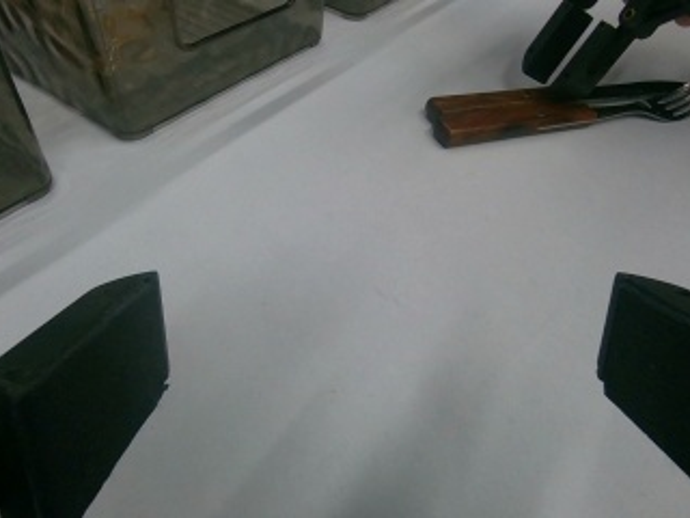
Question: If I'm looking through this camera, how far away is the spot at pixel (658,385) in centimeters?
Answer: 7.5

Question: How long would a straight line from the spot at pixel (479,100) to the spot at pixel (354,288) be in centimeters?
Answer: 14.1

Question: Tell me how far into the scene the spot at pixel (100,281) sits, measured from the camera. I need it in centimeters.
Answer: 16.2

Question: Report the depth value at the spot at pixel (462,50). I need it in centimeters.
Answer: 30.9

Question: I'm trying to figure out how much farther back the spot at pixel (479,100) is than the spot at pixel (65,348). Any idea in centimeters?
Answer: 18.8

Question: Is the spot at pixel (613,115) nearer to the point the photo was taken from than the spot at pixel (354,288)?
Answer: No.

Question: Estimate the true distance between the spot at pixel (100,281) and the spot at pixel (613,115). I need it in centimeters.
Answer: 27.9

